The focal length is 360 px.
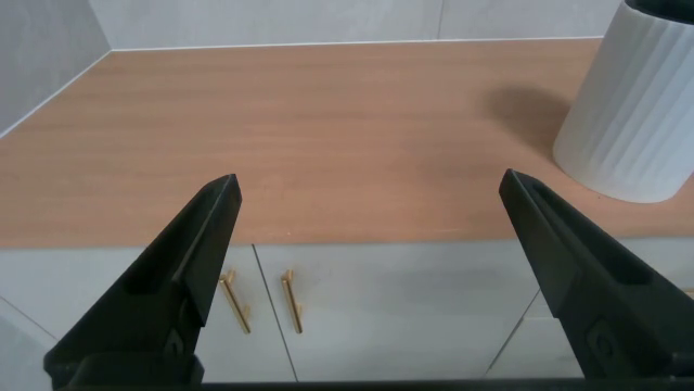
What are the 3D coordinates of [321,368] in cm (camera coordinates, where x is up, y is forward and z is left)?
(-36.5, 76.7, 5.5)

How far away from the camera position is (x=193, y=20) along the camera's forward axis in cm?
78.8

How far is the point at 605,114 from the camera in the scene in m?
0.398

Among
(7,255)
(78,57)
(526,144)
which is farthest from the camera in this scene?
(78,57)

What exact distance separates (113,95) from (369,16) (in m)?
0.553

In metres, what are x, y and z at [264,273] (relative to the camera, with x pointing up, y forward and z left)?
(-0.094, 0.458, 0.107)

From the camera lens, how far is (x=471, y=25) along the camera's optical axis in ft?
2.674

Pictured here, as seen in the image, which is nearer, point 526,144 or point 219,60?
point 526,144

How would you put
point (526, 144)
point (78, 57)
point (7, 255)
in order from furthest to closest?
1. point (78, 57)
2. point (526, 144)
3. point (7, 255)

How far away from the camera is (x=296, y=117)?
0.586 metres

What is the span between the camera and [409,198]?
0.440 metres

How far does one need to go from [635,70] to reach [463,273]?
29.3cm

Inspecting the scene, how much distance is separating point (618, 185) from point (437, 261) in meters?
0.235

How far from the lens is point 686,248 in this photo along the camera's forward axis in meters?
0.464

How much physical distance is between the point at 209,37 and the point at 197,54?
5.4 centimetres

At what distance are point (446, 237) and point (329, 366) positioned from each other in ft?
1.615

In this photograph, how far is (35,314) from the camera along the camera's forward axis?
531mm

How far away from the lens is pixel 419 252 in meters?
0.430

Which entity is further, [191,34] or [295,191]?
[191,34]

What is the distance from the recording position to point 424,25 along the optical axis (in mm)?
812

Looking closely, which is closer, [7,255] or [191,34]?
[7,255]

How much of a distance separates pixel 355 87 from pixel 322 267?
1.203 feet

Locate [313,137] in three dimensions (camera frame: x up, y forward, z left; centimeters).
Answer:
(9.7, 54.2, 5.0)
